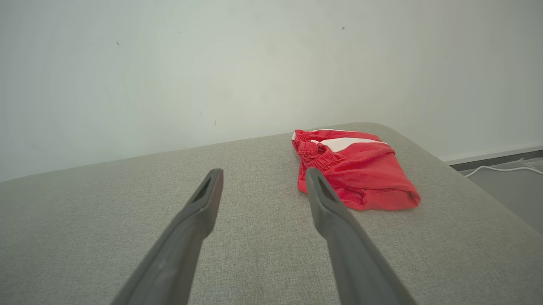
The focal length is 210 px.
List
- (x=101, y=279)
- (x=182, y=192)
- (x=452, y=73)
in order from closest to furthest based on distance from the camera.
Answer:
(x=101, y=279) → (x=182, y=192) → (x=452, y=73)

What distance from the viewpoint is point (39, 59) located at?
48.4 cm

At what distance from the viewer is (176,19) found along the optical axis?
1.558ft

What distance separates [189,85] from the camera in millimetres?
548

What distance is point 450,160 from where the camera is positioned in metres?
0.740

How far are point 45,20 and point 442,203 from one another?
851 mm

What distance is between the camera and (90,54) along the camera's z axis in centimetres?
49.1

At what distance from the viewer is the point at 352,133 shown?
371 mm

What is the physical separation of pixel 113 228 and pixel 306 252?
24.8 cm

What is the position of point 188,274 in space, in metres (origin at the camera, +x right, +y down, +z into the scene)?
(-0.026, 0.040, 0.066)

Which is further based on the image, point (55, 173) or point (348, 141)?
point (55, 173)

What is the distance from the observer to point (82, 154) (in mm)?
610

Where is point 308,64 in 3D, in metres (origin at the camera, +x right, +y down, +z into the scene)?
(0.101, -0.228, 0.547)

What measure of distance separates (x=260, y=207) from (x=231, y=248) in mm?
63

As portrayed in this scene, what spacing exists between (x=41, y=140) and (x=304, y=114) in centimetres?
77.8

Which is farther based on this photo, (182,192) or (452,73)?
(452,73)

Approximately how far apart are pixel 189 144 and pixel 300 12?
1.531ft

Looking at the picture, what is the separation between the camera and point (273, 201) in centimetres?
27.8

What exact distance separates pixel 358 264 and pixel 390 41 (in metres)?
0.644

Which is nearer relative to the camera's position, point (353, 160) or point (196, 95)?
point (353, 160)

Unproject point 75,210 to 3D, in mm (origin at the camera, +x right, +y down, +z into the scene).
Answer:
(-296, 91, 304)

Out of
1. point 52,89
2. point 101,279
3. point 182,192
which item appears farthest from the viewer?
point 52,89

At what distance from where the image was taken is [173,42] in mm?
496
